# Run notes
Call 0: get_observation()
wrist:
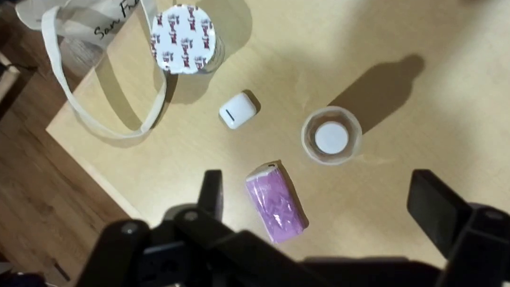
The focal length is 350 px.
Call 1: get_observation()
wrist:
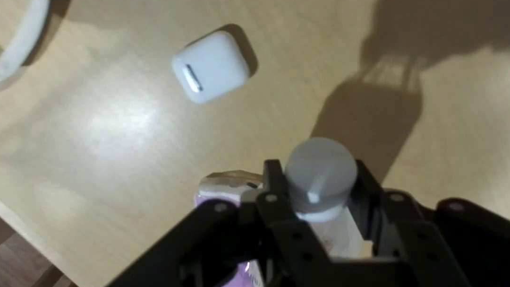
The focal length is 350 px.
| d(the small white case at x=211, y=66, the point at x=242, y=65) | 2.3 cm |
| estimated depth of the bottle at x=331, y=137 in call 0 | 33.2 cm |
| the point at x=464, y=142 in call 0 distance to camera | 49.3 cm |
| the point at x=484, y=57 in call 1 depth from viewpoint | 26.1 cm |
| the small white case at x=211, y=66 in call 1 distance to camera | 25.8 cm |
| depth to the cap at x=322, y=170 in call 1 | 15.7 cm |
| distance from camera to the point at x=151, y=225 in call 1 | 33.6 cm |
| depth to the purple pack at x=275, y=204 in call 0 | 53.5 cm |
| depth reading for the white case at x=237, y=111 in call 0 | 54.0 cm |
